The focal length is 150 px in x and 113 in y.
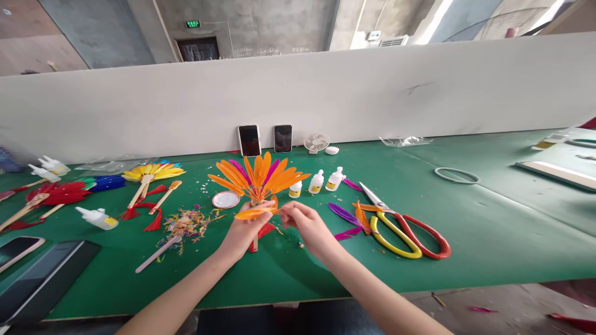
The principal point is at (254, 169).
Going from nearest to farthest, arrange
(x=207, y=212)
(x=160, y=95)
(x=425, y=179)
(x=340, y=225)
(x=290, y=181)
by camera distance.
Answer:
1. (x=290, y=181)
2. (x=340, y=225)
3. (x=207, y=212)
4. (x=425, y=179)
5. (x=160, y=95)

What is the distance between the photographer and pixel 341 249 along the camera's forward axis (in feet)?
0.68

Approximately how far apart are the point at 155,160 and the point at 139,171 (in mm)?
137

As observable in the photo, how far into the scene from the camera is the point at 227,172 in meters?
0.28

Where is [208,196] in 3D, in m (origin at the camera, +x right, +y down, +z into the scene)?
(-0.136, 0.105, 0.443)

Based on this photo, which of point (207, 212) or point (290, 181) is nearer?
point (290, 181)

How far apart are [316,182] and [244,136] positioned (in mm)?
571

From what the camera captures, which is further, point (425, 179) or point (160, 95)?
point (160, 95)

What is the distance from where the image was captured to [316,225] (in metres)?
0.23

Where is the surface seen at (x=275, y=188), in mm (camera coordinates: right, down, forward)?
(40, 47, 285)

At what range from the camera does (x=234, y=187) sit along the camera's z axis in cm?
28.3

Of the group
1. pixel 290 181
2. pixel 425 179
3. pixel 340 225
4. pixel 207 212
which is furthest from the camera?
pixel 425 179

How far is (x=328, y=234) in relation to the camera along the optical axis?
8.67 inches

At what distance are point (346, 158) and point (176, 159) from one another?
71.4 cm

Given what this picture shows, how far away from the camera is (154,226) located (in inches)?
14.25

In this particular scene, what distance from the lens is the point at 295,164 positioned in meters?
0.57

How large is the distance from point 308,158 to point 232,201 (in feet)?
1.26

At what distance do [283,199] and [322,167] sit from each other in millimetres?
240

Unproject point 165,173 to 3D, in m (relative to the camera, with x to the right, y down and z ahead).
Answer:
(-0.321, 0.022, 0.543)

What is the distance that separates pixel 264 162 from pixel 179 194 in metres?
0.33

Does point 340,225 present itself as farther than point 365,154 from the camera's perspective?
No

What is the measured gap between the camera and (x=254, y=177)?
0.28 meters

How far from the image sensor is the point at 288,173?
0.28 metres
